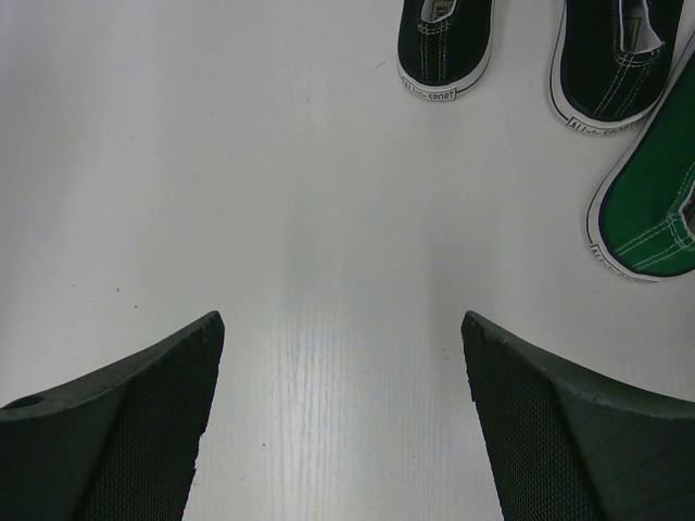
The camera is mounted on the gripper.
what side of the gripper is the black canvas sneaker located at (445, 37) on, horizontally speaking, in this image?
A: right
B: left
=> A
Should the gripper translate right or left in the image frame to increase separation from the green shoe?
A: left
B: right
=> A
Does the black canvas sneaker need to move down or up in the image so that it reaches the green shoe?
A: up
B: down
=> B
